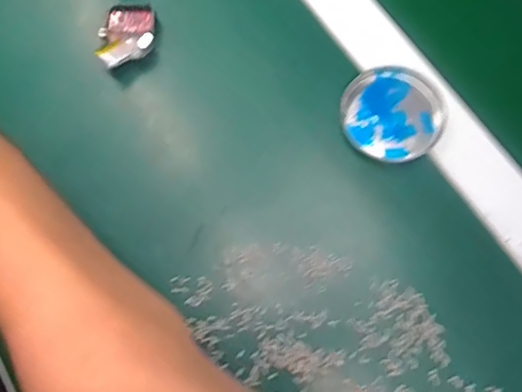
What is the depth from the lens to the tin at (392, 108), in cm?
35.1
